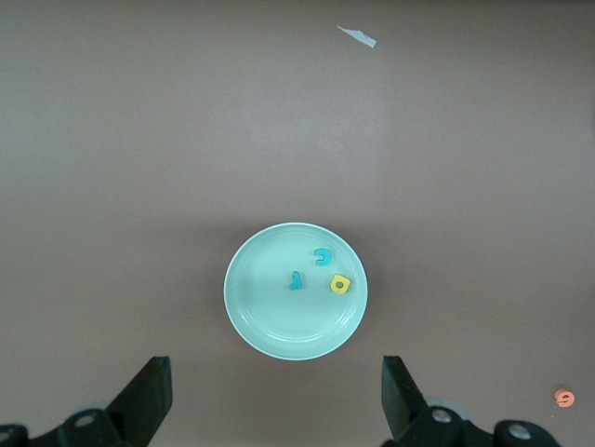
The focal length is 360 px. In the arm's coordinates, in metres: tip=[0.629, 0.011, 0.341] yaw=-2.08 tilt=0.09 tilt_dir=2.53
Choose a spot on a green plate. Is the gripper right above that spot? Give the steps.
Green plate: pixel (302, 323)
Spot straight below the gripper: (294, 229)
Error right in the picture ≈ 0.008 m
Error up in the picture ≈ -0.139 m
Picture right, in the arm's axes = (cos(yaw), sin(yaw)) = (cos(-2.08), sin(-2.08)) = (-0.487, -0.873)
Picture up, in the arm's axes = (-sin(yaw), cos(yaw)) = (0.873, -0.487)
Move = error right × picture right + error up × picture up = 0.008 × (-0.487, -0.873) + (-0.139) × (0.873, -0.487) = (-0.125, 0.061) m
New position = tip + move = (0.629, 0.011) + (-0.125, 0.061) = (0.504, 0.072) m
Distance to move = √((-0.125)² + 0.061²) = 0.139 m
Lined up (within 0.02 m)? 0.139 ≥ 0.02, so no
